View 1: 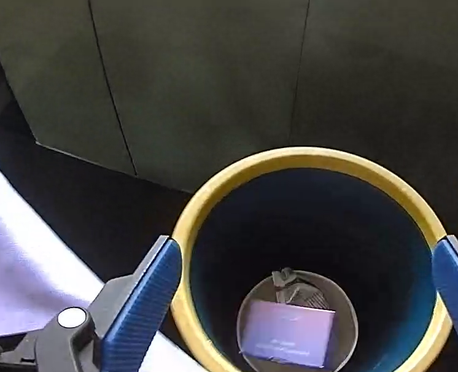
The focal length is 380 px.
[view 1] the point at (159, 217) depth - 40.1 inches
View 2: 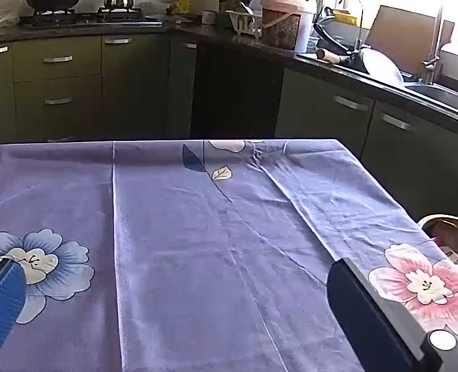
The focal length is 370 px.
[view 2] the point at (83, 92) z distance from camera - 68.6 inches
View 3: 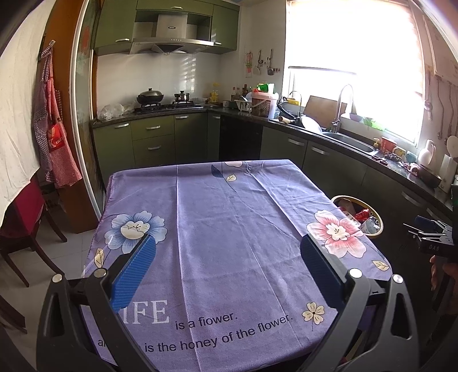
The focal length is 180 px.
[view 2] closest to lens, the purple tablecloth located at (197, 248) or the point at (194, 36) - the purple tablecloth located at (197, 248)
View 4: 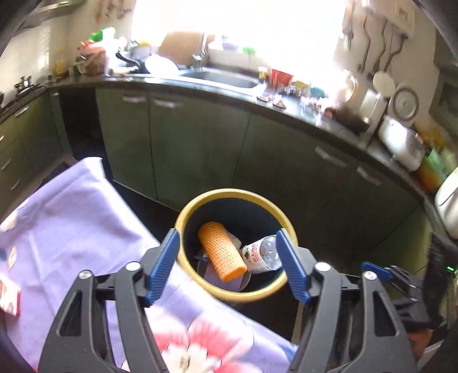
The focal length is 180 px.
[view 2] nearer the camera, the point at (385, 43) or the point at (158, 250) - the point at (158, 250)
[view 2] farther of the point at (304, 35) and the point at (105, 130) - the point at (105, 130)
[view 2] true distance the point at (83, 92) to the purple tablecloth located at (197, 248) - 63.3 inches
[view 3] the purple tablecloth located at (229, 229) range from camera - 13.9 inches
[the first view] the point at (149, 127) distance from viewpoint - 33.5 inches
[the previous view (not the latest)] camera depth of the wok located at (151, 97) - 62.6 inches
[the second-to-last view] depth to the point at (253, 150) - 56.0 inches
